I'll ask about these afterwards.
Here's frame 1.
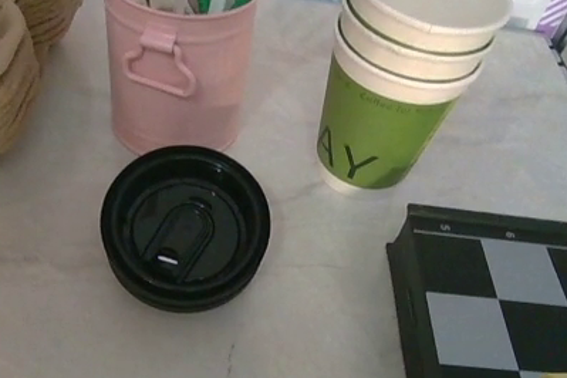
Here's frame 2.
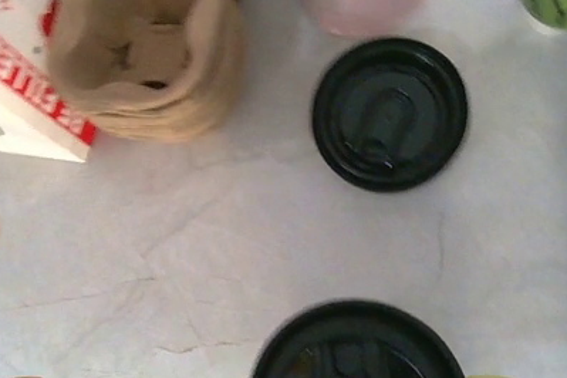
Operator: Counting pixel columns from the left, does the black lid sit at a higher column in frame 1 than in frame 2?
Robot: No
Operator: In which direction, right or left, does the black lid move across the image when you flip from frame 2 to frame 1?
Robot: Left
